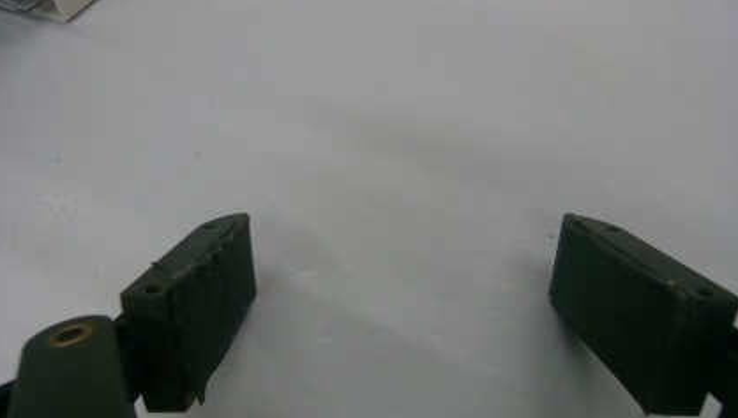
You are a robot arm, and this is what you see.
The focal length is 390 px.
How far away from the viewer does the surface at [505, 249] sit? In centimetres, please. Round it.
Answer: It's roughly 14 cm from the lens.
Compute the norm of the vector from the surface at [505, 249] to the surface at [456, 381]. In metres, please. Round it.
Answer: About 0.05 m.
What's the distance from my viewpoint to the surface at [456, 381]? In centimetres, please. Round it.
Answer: I'd estimate 12 cm.
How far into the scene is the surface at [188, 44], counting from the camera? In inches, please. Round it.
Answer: It's 8 in away.
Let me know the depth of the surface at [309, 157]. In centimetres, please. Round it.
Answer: I'd estimate 16 cm.
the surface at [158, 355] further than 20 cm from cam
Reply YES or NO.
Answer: NO
